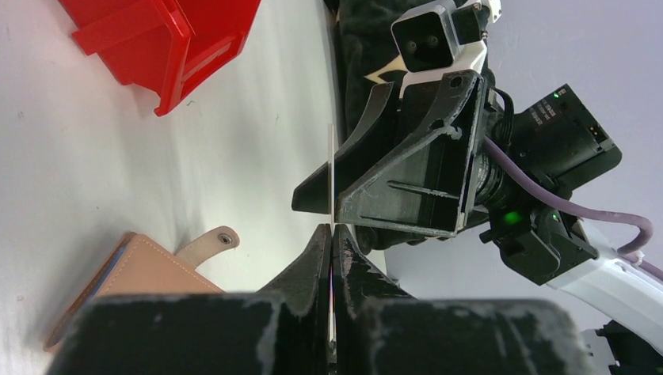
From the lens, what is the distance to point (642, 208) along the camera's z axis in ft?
2.06

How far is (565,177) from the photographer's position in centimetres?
25.7

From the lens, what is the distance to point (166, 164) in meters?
0.27

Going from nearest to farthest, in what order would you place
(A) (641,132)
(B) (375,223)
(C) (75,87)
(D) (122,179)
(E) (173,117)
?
(B) (375,223)
(C) (75,87)
(D) (122,179)
(E) (173,117)
(A) (641,132)

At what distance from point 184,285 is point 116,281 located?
4.6 cm

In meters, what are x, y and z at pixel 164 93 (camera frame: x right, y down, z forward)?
(-0.107, -0.060, 0.220)

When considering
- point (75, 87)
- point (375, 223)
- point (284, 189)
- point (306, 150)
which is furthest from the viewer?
point (306, 150)

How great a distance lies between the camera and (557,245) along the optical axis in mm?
281

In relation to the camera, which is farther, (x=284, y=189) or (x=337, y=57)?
(x=337, y=57)

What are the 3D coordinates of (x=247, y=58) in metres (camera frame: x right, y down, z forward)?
(-0.093, -0.142, 0.378)

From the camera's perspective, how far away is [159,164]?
259 millimetres

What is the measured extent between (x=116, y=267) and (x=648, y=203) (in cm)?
83.5

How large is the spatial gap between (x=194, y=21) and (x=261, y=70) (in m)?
0.11

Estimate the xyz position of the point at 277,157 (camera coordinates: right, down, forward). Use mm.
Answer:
(-64, -36, 411)

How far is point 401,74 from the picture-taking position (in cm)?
54.1

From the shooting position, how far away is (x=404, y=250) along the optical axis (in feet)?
2.71

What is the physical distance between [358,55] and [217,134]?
1.090 feet

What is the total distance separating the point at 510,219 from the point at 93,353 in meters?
0.31

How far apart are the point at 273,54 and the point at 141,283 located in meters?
0.32

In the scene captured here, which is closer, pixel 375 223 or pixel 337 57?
pixel 375 223

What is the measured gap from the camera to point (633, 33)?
2.009 ft

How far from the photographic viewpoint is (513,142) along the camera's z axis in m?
0.26

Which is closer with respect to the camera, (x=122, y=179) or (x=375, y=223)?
(x=375, y=223)
